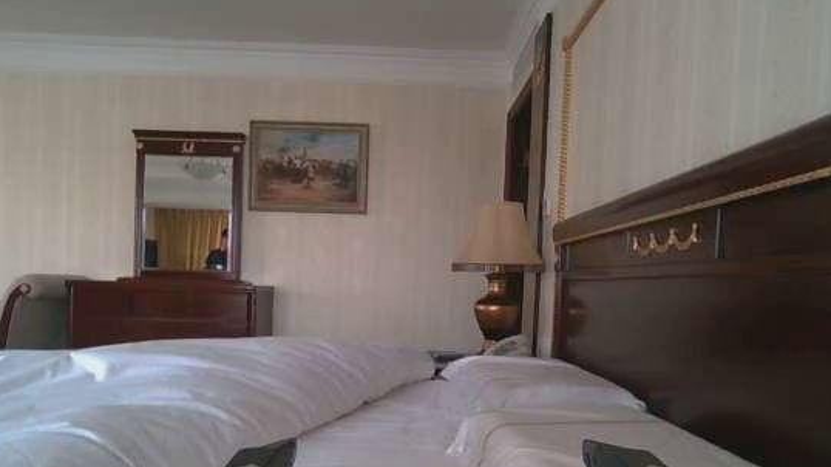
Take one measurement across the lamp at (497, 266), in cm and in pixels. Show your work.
True size: about 55.7 cm
Endpoints: (477, 209), (518, 322)
Size in pixels = sqrt((518 - 477)^2 + (322 - 209)^2) = 120 px
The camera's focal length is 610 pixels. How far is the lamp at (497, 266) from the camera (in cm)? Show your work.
Depth = focal length * true size / size in pixels = 610 * 55.7 / 120 = 283.1 cm
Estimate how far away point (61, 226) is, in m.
4.080
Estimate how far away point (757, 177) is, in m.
1.031
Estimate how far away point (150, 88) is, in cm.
404.3
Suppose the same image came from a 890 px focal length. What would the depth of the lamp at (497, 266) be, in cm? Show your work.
Depth = focal length * true size / size in pixels = 890 * 55.7 / 120 = 413.1 cm
